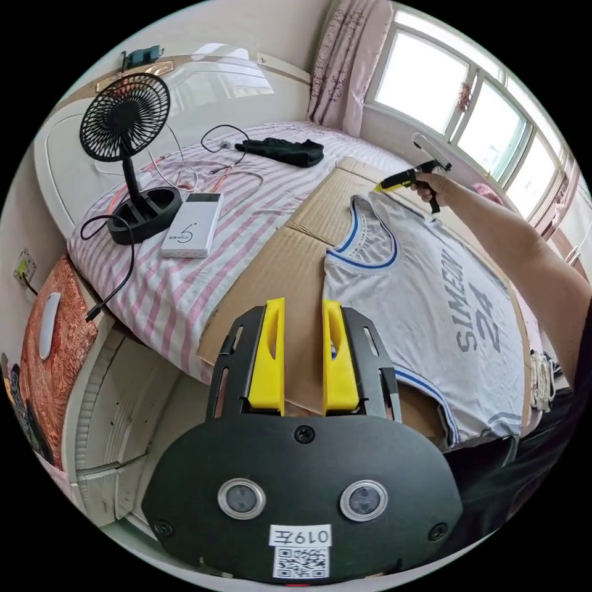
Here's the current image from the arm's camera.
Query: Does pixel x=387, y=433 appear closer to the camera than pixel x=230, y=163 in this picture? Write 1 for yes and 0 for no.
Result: 1
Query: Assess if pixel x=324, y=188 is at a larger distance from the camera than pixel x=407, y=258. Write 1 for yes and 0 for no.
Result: 1
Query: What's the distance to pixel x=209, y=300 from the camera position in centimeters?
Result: 28.2
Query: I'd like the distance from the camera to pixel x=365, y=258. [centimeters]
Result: 36.9
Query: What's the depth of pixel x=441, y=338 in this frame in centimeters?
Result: 31.0
